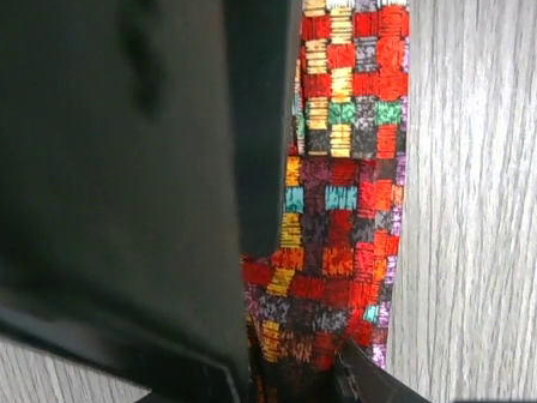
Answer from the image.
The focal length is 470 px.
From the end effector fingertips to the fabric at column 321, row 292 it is 3.9 cm.
